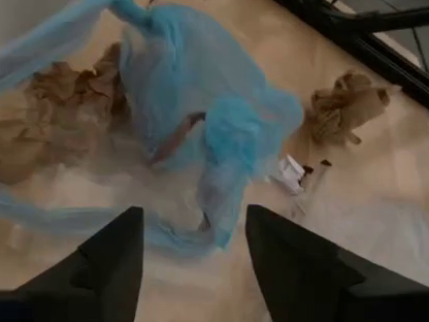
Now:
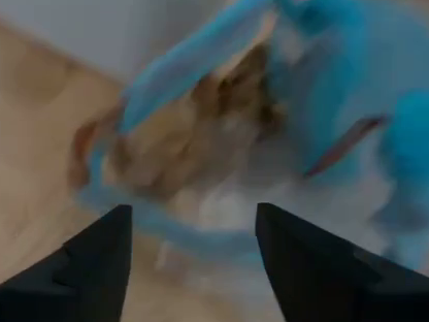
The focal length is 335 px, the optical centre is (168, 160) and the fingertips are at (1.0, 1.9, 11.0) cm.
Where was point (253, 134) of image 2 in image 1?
[105, 124]
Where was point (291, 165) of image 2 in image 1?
[138, 152]
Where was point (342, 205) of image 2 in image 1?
[178, 187]
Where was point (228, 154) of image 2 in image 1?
[82, 141]
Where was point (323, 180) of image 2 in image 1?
[163, 165]
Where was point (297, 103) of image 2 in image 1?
[138, 100]
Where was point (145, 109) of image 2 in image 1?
out of view
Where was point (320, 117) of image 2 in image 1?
[155, 112]
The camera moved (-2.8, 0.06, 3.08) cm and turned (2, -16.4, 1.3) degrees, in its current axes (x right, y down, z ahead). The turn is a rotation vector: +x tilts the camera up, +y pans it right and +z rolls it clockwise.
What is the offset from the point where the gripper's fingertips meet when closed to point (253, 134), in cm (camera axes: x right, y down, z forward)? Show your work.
Match in image 1: (105, 124)
Lens distortion: small
With the camera's turn undone = (105, 124) rotated by (-2, 16.4, -1.3) degrees = (201, 137)
Parallax in x = 201 - 253 = -52 px
Pixels from centre = 201 - 168 = 33 px
Depth = (focal length · move right - pixels from centre · move ahead) / parallax = (335 · (-2.8) - 33 · 3.08) / (-52) = (-938 - 101.64) / (-52) = -1039.64 / (-52) = 20.0 cm
Right of the camera = (x - centre x) · depth / focal length = (253 - 168) · 20.0 / 335 = 5.1 cm
Down from the camera = (y - centre y) · depth / focal length = (134 - 160) · 20.0 / 335 = -1.6 cm
From the fingertips = (right, down, depth) - fingertips = (5.1, -1.6, 20.0) - (1.0, 1.9, 11.0) = (4.1, -3.5, 9.0) cm
Would the fingertips close on that exact spot? no
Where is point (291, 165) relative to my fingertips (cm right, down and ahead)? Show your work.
Match in image 1: (138, 152)
Lens distortion: small
With the camera's turn undone = (138, 152) rotated by (-2, 16.4, -1.3) degrees = (235, 163)
Parallax in x = 235 - 291 = -56 px
Pixels from centre = 235 - 168 = 67 px
Depth = (focal length · move right - pixels from centre · move ahead) / parallax = (335 · (-2.8) - 67 · 3.08) / (-56) = (-938 - 206.36) / (-56) = -1144.36 / (-56) = 20.4 cm
Right of the camera = (x - centre x) · depth / focal length = (291 - 168) · 20.4 / 335 = 7.5 cm
Down from the camera = (y - centre y) · depth / focal length = (165 - 160) · 20.4 / 335 = 0.3 cm
From the fingertips = (right, down, depth) - fingertips = (7.5, 0.3, 20.4) - (1.0, 1.9, 11.0) = (6.5, -1.6, 9.4) cm
Would the fingertips close on that exact spot? no
